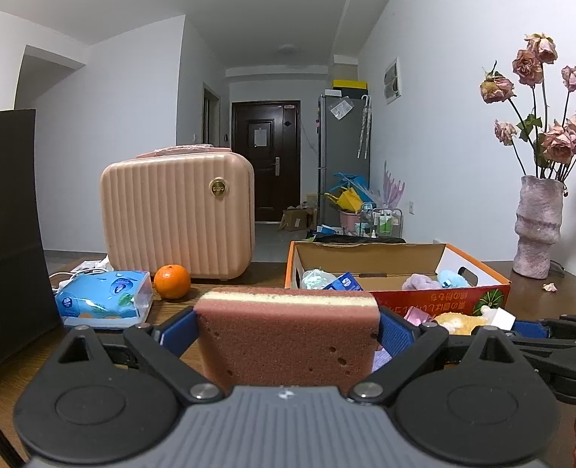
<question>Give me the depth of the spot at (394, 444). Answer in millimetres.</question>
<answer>40 millimetres or so.</answer>
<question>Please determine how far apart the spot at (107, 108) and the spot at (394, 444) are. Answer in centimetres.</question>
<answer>Close to 339.4 centimetres.</answer>
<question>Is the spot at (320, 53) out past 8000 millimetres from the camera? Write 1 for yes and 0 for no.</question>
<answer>0</answer>
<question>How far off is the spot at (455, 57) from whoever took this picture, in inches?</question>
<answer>It's roughly 40.6 inches from the lens.</answer>
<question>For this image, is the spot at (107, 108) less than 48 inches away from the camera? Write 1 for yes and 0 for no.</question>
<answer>0</answer>
